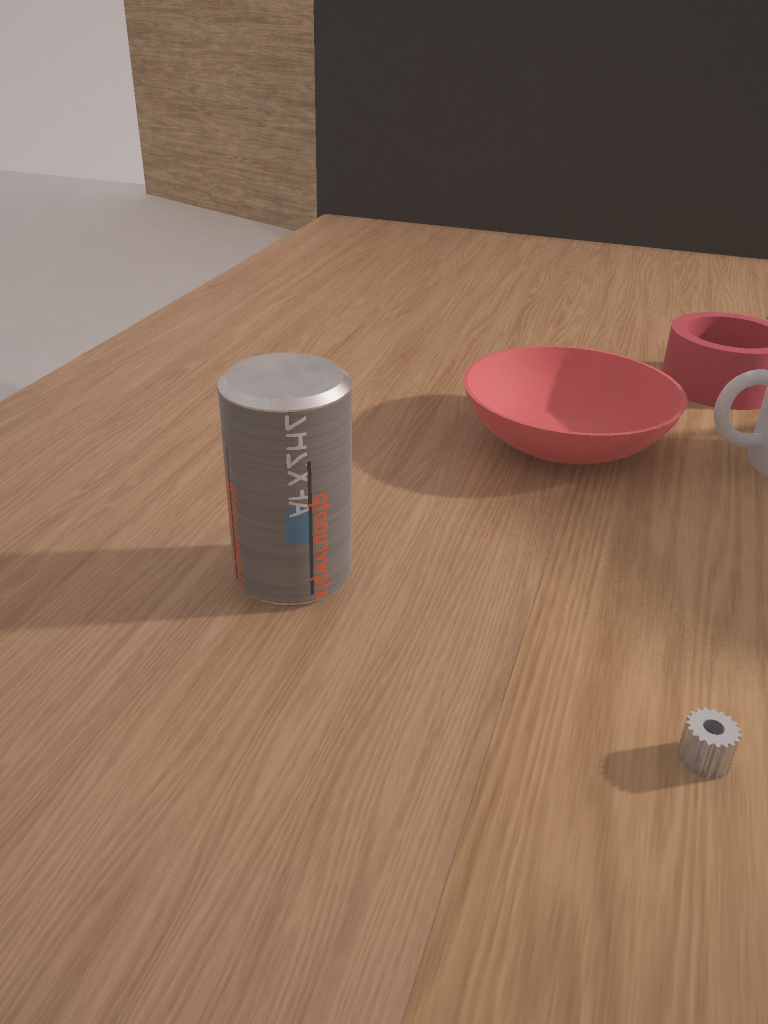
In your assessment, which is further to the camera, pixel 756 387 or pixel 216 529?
pixel 756 387

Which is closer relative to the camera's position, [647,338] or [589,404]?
[589,404]

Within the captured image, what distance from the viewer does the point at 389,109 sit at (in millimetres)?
1129

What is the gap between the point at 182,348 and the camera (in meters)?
0.771

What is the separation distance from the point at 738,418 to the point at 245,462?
0.438 m

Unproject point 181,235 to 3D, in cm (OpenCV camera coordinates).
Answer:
(-104.2, -142.3, 436.7)

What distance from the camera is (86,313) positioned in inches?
131.15

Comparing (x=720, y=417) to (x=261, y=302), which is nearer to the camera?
(x=720, y=417)

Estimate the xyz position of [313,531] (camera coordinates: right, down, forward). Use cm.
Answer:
(-3.6, 1.0, 43.2)

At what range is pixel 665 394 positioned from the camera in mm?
624

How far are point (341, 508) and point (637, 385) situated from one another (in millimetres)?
316

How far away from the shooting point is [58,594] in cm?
46.2

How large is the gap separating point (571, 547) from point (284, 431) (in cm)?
20.5

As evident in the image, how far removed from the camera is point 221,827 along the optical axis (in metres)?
0.338

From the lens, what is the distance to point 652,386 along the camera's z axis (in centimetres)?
63.8

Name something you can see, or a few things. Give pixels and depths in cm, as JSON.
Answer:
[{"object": "gear", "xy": [708, 743], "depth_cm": 35.5}]

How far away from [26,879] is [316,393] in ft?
0.766

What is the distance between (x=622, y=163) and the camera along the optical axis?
107.4 centimetres
